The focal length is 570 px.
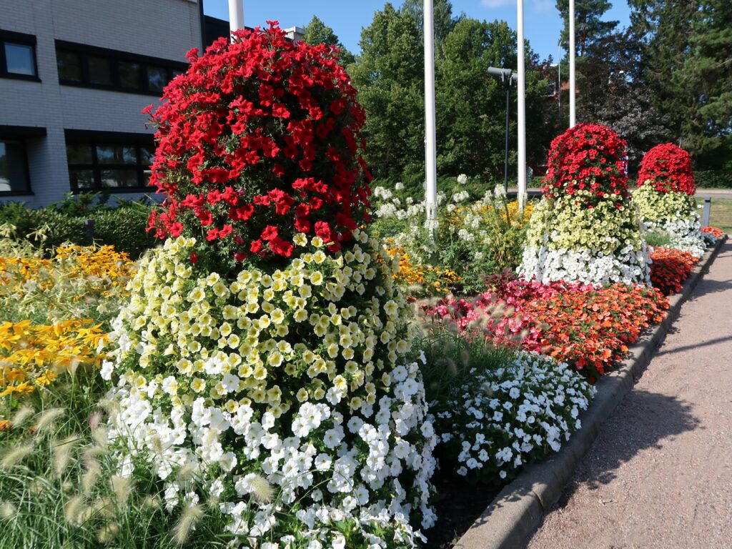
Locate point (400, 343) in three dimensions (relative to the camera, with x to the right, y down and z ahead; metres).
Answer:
(0.16, 0.33, 2.72)

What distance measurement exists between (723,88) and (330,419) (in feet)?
141

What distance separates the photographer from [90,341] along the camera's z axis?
9.63 feet

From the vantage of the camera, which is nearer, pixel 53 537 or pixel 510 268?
pixel 53 537

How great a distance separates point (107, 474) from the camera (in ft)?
6.95

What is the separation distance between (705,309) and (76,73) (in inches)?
621

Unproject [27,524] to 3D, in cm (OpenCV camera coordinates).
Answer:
(-119, 88, 202)

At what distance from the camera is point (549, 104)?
39344 millimetres

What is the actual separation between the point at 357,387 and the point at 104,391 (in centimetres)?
137

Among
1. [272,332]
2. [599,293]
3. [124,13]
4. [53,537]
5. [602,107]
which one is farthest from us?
[602,107]

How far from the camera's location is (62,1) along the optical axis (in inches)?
585

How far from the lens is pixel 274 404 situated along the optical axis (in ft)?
7.73

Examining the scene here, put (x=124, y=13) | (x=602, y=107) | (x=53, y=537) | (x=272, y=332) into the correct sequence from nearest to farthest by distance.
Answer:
(x=53, y=537) → (x=272, y=332) → (x=124, y=13) → (x=602, y=107)

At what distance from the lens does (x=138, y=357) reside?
2635 mm

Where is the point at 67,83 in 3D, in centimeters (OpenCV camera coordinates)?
(-785, -503, 1504)

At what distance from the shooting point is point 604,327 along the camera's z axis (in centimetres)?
538

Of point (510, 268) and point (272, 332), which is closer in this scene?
point (272, 332)

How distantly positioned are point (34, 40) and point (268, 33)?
14729 millimetres

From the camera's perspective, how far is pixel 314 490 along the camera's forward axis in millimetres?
2309

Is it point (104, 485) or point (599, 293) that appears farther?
point (599, 293)

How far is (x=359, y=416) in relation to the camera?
8.42ft

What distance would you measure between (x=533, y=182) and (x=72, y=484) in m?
38.5

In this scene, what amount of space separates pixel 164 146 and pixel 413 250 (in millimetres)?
5000
